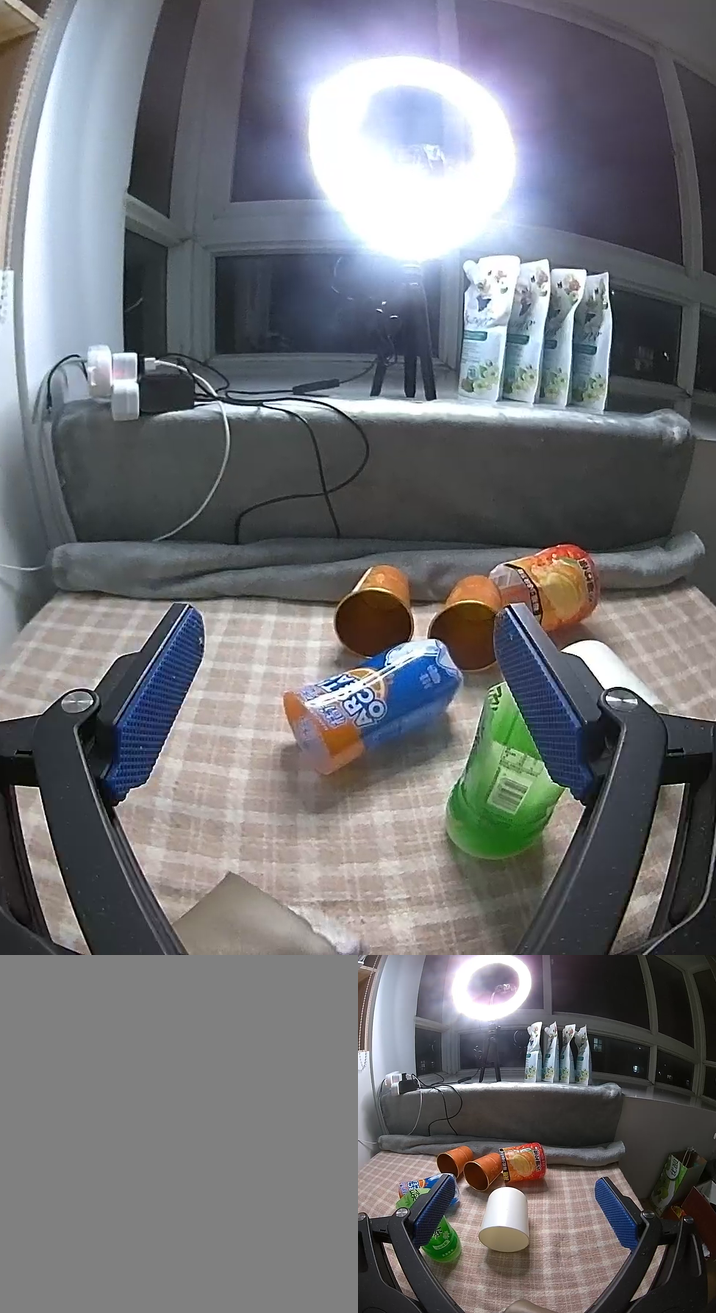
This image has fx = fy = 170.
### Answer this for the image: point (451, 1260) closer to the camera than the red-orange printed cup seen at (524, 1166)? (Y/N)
Y

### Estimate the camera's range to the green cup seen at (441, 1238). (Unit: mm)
168

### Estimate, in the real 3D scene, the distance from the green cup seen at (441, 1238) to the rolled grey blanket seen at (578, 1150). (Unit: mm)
369

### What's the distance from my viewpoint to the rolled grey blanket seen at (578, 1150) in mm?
438

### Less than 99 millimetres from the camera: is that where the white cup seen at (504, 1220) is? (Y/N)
N

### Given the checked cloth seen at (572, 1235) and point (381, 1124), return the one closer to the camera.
checked cloth seen at (572, 1235)

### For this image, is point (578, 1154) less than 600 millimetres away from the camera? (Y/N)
Y

